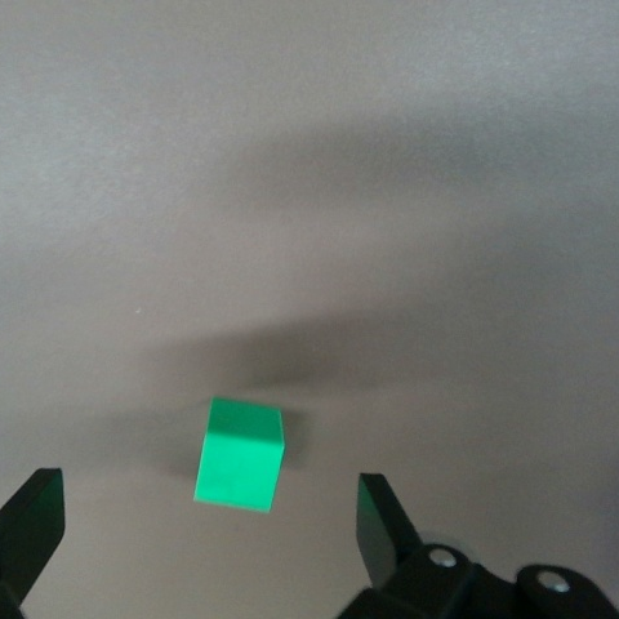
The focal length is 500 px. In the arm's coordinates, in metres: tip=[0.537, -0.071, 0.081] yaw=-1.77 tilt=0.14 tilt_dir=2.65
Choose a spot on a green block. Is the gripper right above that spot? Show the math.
Green block: at (243, 451)
Spot straight below the gripper: (226, 416)
Offset right in the picture ≈ 0.008 m
Offset up in the picture ≈ -0.012 m
Picture right, in the arm's axes = (cos(yaw), sin(yaw)) = (cos(-1.77), sin(-1.77)) = (-0.198, -0.980)
Picture up, in the arm's axes = (-sin(yaw), cos(yaw)) = (0.980, -0.198)
Move = offset right · picture right + offset up · picture up = 0.008 · (-0.198, -0.980) + (-0.012) · (0.980, -0.198) = (-0.013, -0.005) m
Target = tip + move = (0.537, -0.071) + (-0.013, -0.005) = (0.524, -0.076) m
Length of the move = √((-0.013)² + (-0.005)²) = 0.014 m
Lined up (within 0.02 m)? 0.014 < 0.02, so yes
